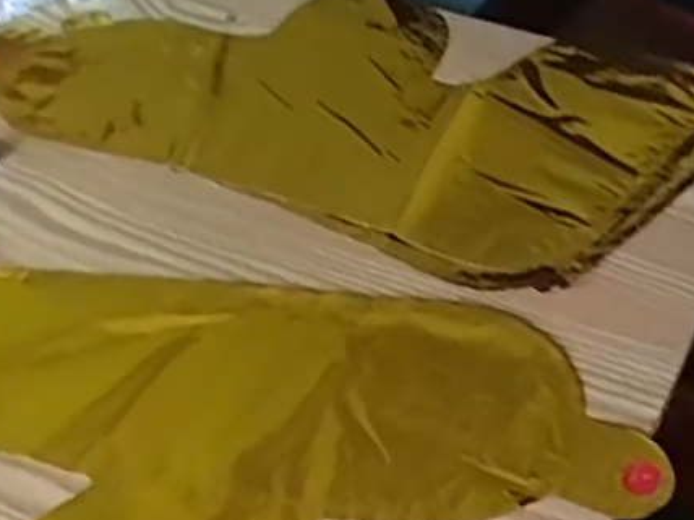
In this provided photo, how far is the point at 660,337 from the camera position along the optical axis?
0.40 m

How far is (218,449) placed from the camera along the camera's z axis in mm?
383

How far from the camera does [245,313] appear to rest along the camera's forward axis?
433 mm

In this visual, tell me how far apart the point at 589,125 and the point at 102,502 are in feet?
0.99

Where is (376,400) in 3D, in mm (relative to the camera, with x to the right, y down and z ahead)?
(13, 58, 394)

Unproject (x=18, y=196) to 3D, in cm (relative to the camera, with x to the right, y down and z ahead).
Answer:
(-16.9, -3.3, 50.7)

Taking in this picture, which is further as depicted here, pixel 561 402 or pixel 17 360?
pixel 17 360

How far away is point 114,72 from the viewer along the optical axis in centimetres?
57.2

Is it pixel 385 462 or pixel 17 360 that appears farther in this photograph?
pixel 17 360

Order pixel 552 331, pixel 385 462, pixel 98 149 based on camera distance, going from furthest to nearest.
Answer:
pixel 98 149 > pixel 552 331 > pixel 385 462

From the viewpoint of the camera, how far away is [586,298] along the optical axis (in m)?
0.42

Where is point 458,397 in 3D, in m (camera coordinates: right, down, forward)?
(0.046, 0.057, 0.391)

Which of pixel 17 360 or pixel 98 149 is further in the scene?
pixel 98 149

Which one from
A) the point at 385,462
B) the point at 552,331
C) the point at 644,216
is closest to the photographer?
the point at 385,462

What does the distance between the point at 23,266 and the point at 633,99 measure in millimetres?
328

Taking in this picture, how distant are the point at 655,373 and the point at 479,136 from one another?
6.97 inches

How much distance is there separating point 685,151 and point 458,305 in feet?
0.52

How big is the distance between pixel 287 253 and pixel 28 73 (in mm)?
235

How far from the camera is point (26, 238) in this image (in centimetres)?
48.6

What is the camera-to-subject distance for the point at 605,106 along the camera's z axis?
0.51 metres

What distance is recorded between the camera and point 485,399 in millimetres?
389

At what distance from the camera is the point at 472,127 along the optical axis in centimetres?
51.5

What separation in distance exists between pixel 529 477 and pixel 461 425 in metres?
0.04
